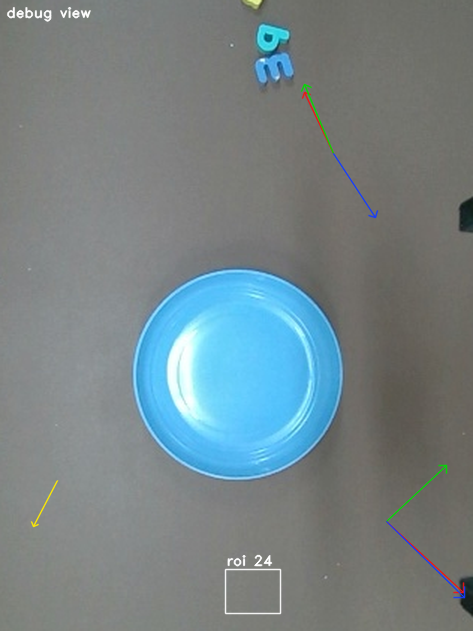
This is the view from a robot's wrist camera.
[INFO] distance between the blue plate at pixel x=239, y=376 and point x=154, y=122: 0.26 m
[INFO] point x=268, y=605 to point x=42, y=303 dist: 0.37 m
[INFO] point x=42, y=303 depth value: 0.56 m
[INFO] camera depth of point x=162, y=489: 0.55 m
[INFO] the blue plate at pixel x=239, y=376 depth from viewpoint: 0.56 m
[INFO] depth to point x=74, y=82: 0.58 m
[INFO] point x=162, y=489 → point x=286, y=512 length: 0.12 m
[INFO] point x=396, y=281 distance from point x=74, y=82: 0.37 m
